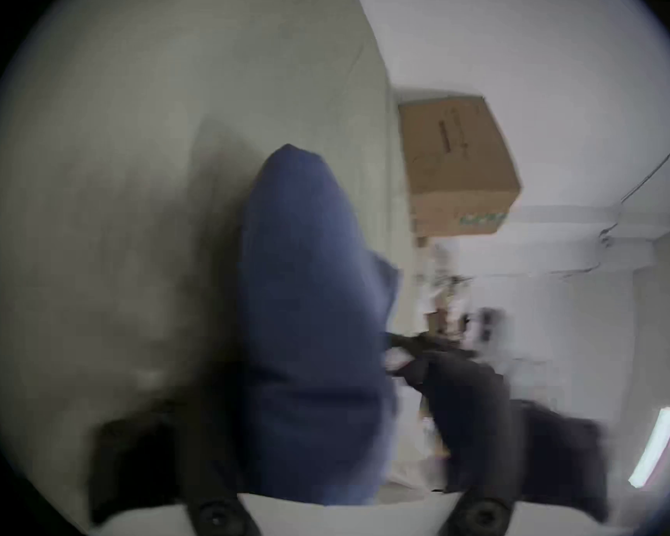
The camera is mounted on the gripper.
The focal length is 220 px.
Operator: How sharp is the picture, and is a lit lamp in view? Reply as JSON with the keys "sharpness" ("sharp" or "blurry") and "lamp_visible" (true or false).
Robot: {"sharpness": "blurry", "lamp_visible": true}
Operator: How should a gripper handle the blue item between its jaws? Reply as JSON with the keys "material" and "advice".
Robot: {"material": "soft fabric", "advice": "Pinch a fold firmly enough that it does not slip, then move it smoothly so the cloth does not snag or bunch up."}
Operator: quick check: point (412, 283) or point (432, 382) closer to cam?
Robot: point (432, 382)
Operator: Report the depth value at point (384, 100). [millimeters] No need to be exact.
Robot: 448
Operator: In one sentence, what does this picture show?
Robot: A tilted, wide-angle view from a gripper shows its dark jaws around a piece of blue fabric over a pale surface, with a brown cardboard box and a white-walled room beyond.
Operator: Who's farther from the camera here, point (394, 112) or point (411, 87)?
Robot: point (411, 87)
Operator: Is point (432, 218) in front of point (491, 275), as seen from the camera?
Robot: Yes.
